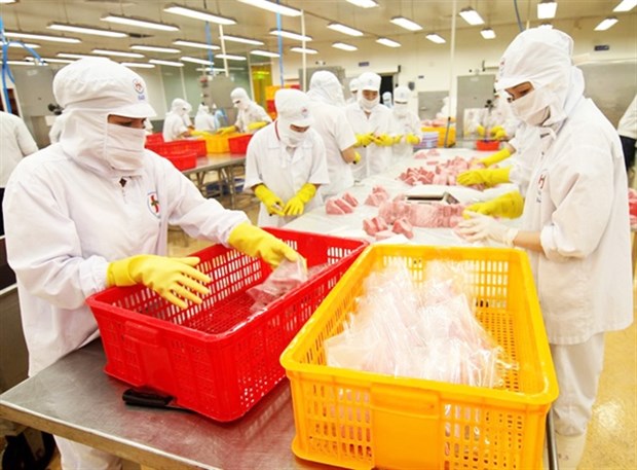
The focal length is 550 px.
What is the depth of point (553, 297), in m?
1.564
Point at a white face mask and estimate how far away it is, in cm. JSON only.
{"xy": [124, 147], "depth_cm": 146.1}
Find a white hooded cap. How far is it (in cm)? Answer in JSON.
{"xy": [102, 88], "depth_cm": 136.9}
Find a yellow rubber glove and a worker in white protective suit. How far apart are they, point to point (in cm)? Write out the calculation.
Yellow rubber glove: at (161, 277), depth ≈ 127.4 cm
Worker in white protective suit: at (287, 161), depth ≈ 292.1 cm
Difference in the image plane ≈ 52.5 cm
Depth difference = 292.1 - 127.4 = 164.7 cm
Total distance = sqrt(difference in the image plane^2 + depth difference^2) = sqrt(52.5^2 + 164.7^2) = 172.9 cm
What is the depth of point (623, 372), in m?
2.564
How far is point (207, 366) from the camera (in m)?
1.095
